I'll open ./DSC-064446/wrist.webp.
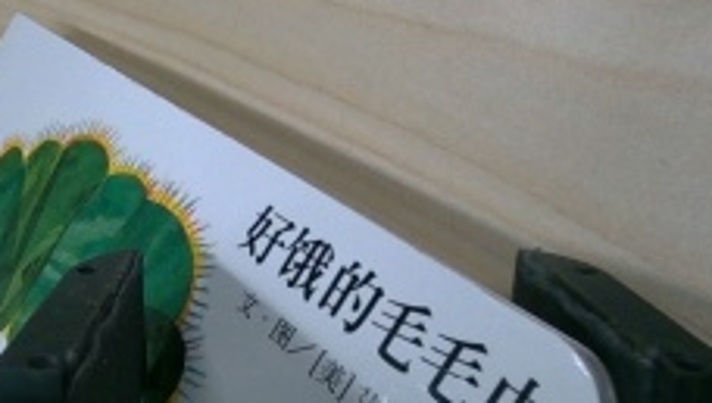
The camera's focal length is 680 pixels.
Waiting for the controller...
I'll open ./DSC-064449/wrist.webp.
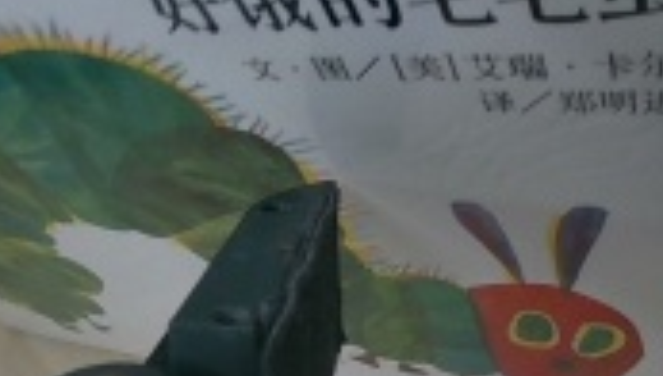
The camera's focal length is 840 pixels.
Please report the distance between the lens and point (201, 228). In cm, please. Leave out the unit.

13.8

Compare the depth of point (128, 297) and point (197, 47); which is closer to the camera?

point (197, 47)

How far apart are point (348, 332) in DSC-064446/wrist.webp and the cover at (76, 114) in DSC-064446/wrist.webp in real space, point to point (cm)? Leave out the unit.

9.7

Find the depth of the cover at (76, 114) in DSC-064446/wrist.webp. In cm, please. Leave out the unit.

14.9

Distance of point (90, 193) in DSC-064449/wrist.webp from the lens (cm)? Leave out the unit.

14.1

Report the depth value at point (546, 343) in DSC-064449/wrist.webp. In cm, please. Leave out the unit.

13.5

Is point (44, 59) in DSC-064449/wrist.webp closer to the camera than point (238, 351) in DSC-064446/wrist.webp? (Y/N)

N

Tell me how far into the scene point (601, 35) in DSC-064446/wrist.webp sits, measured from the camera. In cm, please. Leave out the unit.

12.4

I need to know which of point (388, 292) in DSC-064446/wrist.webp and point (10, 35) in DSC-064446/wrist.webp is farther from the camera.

point (10, 35) in DSC-064446/wrist.webp

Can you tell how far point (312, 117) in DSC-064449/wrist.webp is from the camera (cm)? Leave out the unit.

9.4

